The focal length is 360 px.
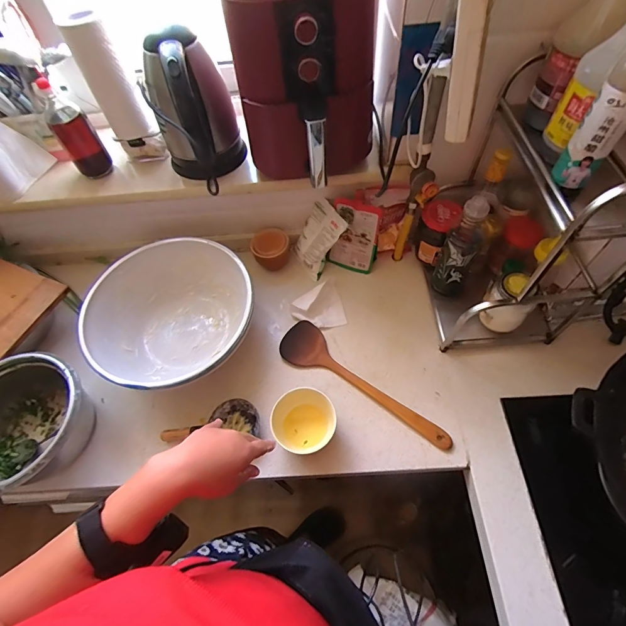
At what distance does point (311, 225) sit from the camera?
0.842 metres

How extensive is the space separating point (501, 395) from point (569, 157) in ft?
1.376

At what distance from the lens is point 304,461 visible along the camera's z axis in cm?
65.6

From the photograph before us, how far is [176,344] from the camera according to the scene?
2.578 feet

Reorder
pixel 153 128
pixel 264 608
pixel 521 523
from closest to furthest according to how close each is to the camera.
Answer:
pixel 264 608
pixel 521 523
pixel 153 128

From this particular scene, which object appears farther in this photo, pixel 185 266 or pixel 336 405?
pixel 185 266

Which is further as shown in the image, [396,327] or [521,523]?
[396,327]

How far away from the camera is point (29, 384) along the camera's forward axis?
2.319ft

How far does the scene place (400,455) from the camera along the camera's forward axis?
645 millimetres

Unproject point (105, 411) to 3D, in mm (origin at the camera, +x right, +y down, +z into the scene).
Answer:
(-422, 200, 744)

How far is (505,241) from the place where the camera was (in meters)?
0.746

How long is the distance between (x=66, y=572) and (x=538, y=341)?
32.20 inches

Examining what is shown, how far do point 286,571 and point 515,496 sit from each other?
0.401 meters

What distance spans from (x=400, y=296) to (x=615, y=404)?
414 millimetres

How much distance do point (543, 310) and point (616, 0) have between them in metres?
0.492

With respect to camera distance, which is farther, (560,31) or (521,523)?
(521,523)

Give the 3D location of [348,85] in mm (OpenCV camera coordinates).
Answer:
(59, -375, 602)

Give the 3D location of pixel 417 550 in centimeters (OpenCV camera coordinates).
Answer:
(30.7, 70.2, 107.7)

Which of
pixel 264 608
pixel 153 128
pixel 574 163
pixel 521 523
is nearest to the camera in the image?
pixel 264 608

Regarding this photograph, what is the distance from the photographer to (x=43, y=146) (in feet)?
2.644

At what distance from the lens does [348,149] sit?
687 mm

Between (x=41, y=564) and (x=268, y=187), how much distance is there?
66.0cm

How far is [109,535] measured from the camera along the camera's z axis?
1.140 feet
